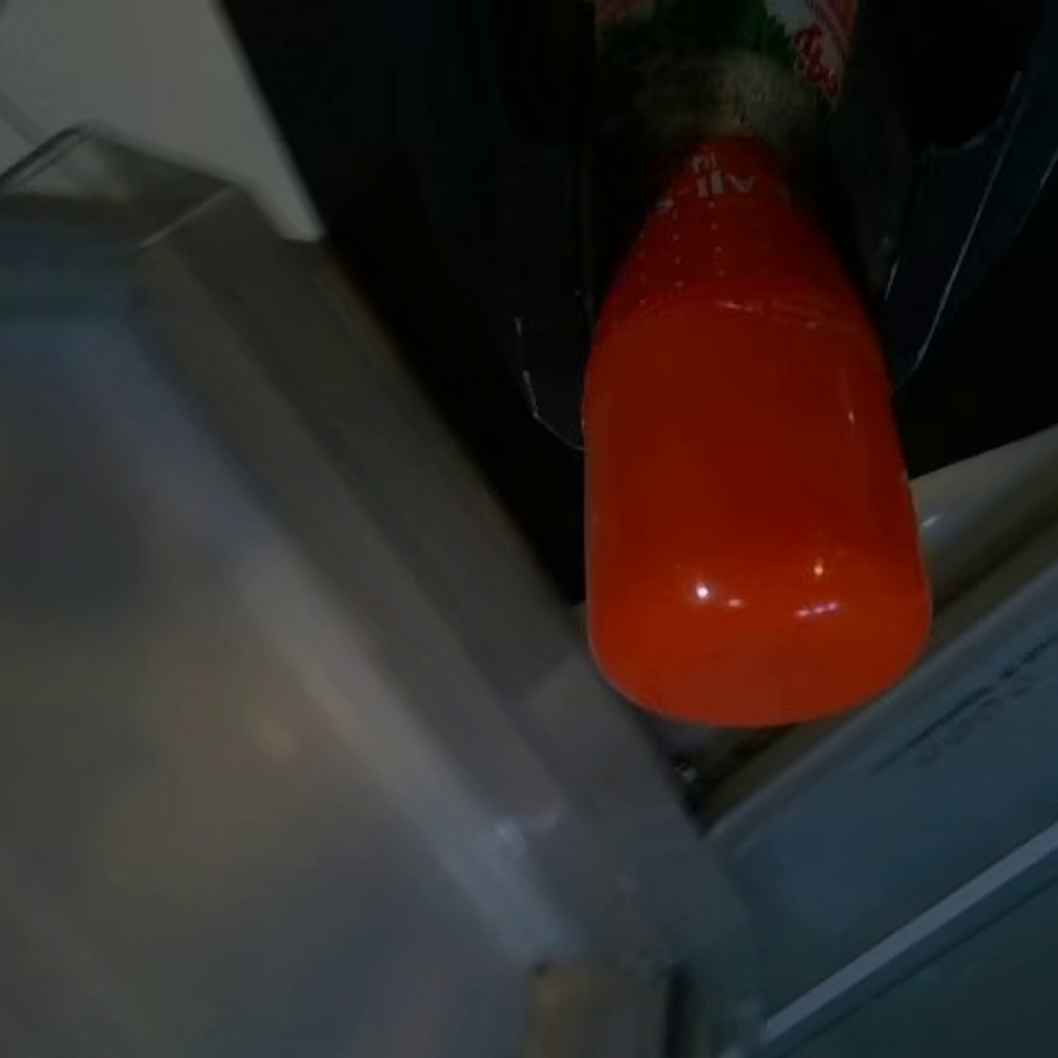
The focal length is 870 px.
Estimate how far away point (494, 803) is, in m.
0.422
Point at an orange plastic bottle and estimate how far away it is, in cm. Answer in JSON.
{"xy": [761, 594], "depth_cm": 6.1}
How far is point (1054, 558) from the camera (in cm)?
61.8
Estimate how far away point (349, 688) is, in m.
0.401
